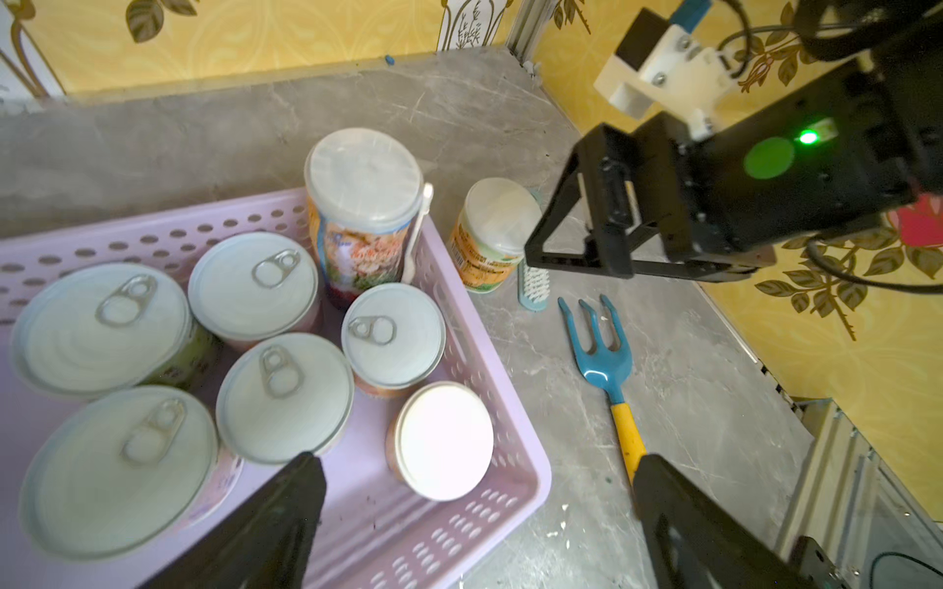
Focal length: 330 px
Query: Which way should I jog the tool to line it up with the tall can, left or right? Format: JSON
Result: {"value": "left"}
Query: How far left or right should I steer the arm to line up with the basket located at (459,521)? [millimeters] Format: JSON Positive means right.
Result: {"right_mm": -10}
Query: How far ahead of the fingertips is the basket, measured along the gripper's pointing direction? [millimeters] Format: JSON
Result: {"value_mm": 72}
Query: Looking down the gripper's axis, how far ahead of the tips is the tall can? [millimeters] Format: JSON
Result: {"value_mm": 114}
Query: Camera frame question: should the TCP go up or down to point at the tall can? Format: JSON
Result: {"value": "up"}
